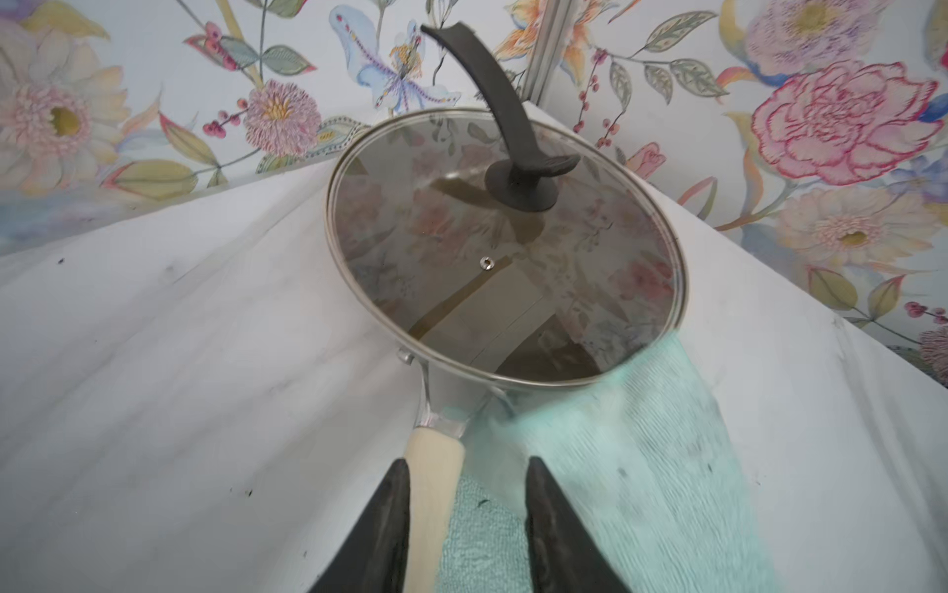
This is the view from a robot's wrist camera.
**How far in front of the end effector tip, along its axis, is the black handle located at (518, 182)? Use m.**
0.199 m

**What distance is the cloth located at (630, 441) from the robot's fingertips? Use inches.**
3.9 in

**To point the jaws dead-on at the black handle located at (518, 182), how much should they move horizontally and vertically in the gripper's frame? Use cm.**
3.8 cm to the right and 4.2 cm up

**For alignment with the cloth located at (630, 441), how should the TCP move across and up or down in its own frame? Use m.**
0.076 m to the right and 0.043 m down

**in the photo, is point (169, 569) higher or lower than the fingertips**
lower

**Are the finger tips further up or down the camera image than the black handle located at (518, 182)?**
down

